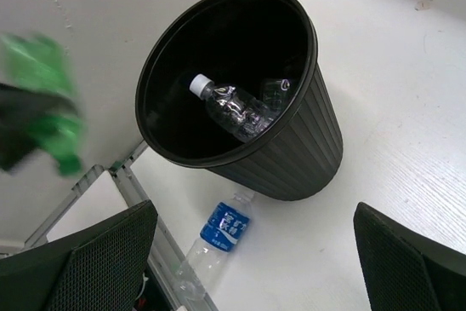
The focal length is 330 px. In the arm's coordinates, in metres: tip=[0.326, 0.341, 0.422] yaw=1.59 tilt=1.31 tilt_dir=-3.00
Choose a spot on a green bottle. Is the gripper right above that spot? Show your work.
Green bottle: at (36, 63)
Where the gripper would land: (374, 278)
Gap right in the picture ≈ -0.277 m
Gap up in the picture ≈ 0.196 m
Picture right, in the arm's axes = (cos(yaw), sin(yaw)) = (cos(1.59), sin(1.59)) = (-0.019, 1.000)
Picture up, in the arm's axes = (-sin(yaw), cos(yaw)) = (-1.000, -0.019)
Move = gap right * picture right + gap up * picture up = -0.277 * (-0.019, 1.000) + 0.196 * (-1.000, -0.019) = (-0.191, -0.281) m
New position = tip + move = (0.326, 0.341) + (-0.191, -0.281) = (0.135, 0.060) m
Length of the move = sqrt((-0.191)^2 + (-0.281)^2) = 0.340 m
Lined up (within 0.02 m)? 0.340 >= 0.02, so no
